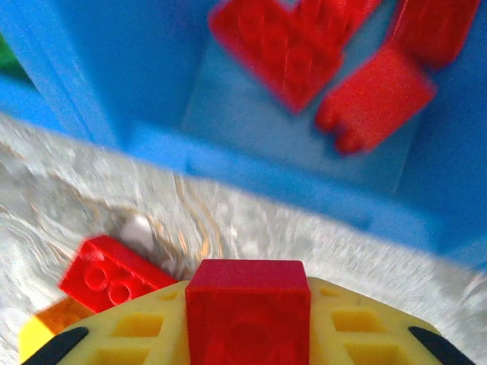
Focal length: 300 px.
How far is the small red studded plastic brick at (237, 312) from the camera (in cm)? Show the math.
Physical size ≈ 2.9 cm
Edge pixels: (186, 312), (310, 312)
Apparent size = 310 − 186 = 124 px
Depth = focal length × physical size ÷ apparent size = 300 × 2.9 ÷ 124 = 7.0 cm
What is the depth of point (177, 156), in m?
0.120
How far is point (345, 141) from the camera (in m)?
0.145
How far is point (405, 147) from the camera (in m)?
0.161
